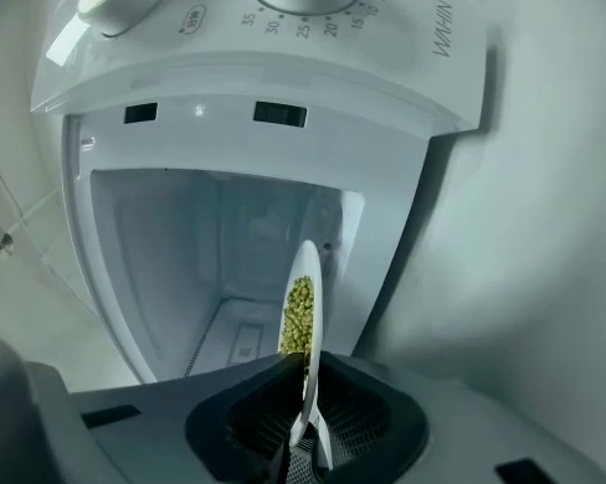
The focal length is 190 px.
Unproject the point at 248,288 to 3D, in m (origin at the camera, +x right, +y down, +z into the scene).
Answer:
(-0.127, 0.108, 0.423)

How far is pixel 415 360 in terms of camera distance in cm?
9.2

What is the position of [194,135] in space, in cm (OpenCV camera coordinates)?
(-5.6, -5.6, 8.5)

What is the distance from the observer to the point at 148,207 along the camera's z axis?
15.7 centimetres

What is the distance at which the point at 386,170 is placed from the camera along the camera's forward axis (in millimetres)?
93

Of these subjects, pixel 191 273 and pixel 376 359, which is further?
pixel 191 273

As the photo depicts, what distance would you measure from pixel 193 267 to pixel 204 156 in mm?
264

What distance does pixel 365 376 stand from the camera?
7.0 cm

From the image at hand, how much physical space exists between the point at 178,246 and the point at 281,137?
0.744 ft

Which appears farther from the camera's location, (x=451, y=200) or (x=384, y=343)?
(x=384, y=343)

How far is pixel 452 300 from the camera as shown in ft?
0.25

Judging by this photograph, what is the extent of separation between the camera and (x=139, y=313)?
0.14m

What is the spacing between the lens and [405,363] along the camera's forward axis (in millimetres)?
99

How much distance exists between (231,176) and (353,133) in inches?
11.21

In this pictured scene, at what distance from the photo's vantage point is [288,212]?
1.177ft

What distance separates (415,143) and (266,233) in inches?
12.58

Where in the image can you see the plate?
(308, 262)

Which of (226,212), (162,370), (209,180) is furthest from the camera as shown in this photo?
(226,212)
